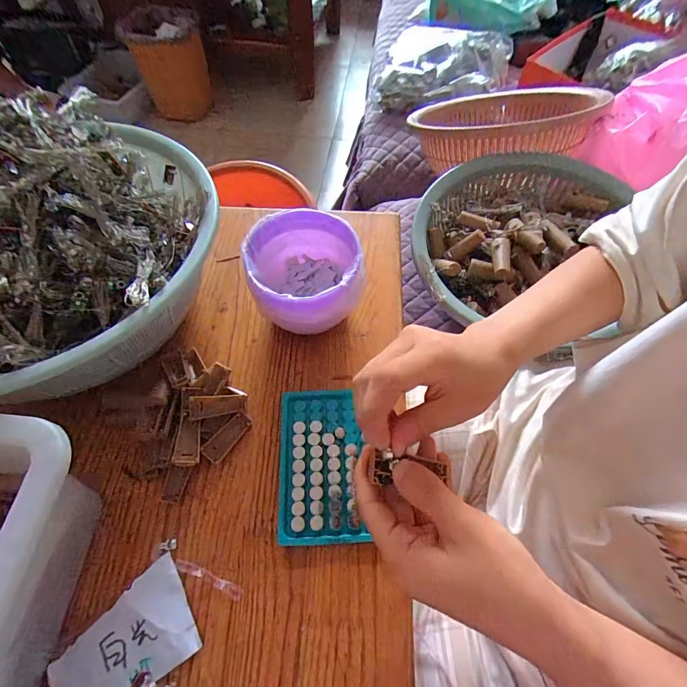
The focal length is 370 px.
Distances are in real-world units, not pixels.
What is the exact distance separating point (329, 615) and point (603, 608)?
0.19 meters

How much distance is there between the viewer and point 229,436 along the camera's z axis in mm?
340

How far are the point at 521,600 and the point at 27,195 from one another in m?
0.39

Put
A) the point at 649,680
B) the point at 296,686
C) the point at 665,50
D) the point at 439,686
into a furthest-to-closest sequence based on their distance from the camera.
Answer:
the point at 665,50 > the point at 439,686 > the point at 296,686 > the point at 649,680

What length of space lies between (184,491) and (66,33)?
1705 mm

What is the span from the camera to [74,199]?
0.911 ft

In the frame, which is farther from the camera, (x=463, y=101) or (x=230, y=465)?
(x=463, y=101)

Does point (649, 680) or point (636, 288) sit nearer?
point (649, 680)

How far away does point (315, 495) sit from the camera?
314 millimetres

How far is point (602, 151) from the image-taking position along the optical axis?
0.49 metres

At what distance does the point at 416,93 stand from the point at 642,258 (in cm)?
62.5

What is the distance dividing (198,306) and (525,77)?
27.01 inches

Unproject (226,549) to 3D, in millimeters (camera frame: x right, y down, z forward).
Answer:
(-96, 168, 300)

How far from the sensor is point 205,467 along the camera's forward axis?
328 mm

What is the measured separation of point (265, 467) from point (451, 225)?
0.36m

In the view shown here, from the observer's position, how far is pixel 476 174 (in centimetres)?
49.3

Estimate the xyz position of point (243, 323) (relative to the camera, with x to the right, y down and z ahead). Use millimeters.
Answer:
(-109, -22, 403)

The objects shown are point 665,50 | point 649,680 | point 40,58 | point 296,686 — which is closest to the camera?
point 649,680

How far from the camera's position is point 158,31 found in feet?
4.30

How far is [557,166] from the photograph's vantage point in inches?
19.33

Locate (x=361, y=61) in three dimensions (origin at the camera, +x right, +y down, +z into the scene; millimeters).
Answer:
(81, -1278, 1664)

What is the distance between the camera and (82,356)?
24.9 centimetres

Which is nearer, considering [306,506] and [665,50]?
[306,506]
